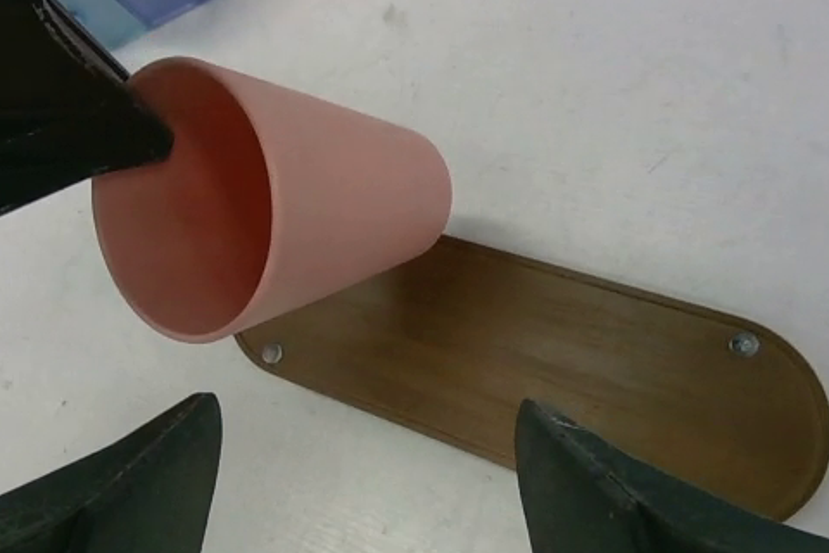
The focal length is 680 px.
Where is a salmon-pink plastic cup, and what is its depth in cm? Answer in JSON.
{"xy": [287, 197], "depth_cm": 18.9}
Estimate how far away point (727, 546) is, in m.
0.067
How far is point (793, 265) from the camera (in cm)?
32.1
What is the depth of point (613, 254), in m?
0.350
